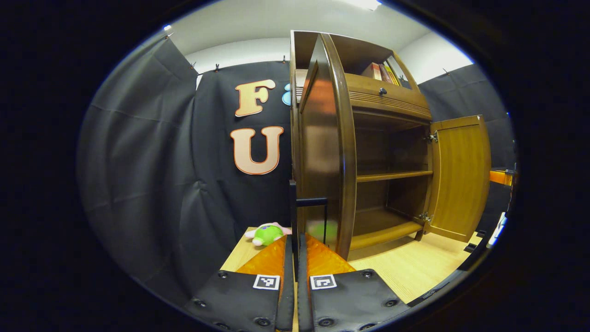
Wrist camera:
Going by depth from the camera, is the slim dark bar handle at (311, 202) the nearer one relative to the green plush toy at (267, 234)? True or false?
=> true
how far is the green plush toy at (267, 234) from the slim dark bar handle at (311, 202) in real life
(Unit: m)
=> 0.550 meters
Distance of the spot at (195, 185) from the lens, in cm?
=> 74.4 centimeters
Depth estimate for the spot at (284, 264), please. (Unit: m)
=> 0.081 meters
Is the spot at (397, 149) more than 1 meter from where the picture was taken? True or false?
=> false
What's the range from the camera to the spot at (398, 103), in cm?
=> 37.0 centimeters
